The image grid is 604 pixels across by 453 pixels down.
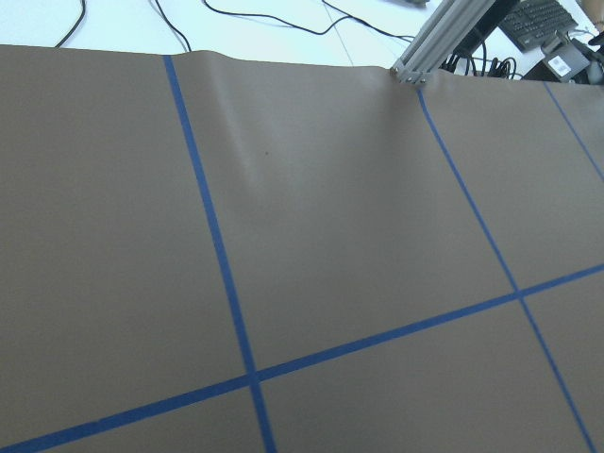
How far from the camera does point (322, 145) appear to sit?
0.582m

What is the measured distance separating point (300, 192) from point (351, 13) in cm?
60.2

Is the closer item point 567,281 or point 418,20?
point 567,281

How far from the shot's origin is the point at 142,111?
1.614ft

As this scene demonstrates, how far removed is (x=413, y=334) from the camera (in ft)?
1.656

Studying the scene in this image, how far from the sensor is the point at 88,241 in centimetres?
40.5

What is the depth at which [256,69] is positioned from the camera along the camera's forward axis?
0.596m

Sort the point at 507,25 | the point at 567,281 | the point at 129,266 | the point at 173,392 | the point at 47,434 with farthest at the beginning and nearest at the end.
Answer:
the point at 507,25
the point at 567,281
the point at 129,266
the point at 173,392
the point at 47,434

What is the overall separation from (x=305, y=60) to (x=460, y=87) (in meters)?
0.286

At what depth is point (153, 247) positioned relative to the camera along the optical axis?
427 millimetres

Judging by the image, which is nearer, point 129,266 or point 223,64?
point 129,266

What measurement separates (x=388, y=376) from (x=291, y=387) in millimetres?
113

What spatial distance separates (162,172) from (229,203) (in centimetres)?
7.8

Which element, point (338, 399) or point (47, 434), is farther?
point (338, 399)

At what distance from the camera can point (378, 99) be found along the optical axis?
0.675m

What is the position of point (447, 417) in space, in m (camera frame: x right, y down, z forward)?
(0.158, 0.205, 0.474)

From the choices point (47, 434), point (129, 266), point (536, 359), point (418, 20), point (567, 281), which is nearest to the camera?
point (47, 434)

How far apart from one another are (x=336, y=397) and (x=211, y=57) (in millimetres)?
440

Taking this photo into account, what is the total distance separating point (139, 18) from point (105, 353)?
559 mm

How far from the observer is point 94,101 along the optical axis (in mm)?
474

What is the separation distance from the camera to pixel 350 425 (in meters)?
0.426

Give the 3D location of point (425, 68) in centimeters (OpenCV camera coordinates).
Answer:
(19.7, -25.6, 70.0)

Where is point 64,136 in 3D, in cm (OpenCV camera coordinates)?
(-24.0, -9.3, 44.2)
